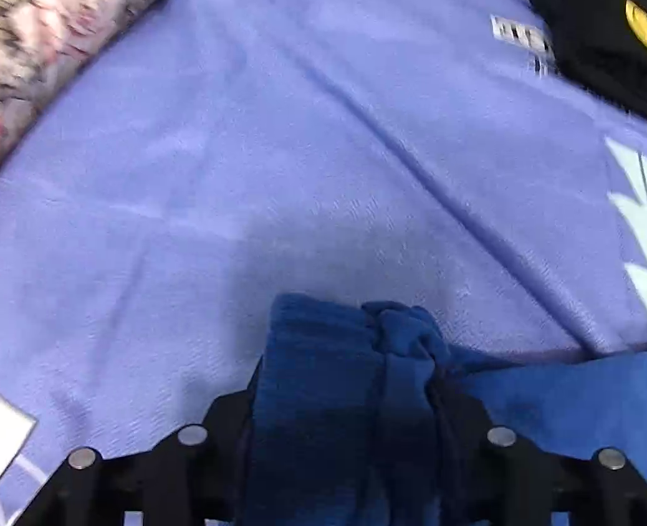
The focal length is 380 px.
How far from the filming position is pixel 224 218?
0.591ft

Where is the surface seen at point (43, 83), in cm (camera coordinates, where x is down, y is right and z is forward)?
(-11.6, -18.4, 17.9)

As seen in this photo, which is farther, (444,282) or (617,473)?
(444,282)

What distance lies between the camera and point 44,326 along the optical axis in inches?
5.92

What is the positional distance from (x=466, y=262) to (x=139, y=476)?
0.16 m

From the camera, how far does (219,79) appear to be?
0.21 metres

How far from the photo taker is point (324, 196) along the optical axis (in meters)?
0.19

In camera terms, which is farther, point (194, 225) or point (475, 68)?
point (475, 68)

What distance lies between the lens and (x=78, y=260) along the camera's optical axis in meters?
0.17

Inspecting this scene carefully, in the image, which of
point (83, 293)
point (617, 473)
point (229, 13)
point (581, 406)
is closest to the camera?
point (617, 473)

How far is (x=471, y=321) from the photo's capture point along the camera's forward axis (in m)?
0.17

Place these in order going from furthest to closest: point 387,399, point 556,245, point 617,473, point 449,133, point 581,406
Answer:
point 449,133
point 556,245
point 581,406
point 387,399
point 617,473

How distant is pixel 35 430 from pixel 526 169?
298mm

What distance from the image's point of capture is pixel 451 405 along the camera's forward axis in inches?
3.52

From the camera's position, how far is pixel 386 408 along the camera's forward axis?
10.2 cm

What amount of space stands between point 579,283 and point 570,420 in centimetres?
8.4

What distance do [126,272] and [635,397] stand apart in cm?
24.9

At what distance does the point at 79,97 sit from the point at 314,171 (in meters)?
0.18

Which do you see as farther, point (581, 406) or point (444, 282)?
point (444, 282)

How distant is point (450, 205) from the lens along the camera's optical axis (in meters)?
0.19

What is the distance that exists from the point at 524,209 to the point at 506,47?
144 mm

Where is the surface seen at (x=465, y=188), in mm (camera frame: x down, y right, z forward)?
(-40, 75, 192)

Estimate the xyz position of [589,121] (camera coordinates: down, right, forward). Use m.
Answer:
(-0.107, 0.196, 0.221)
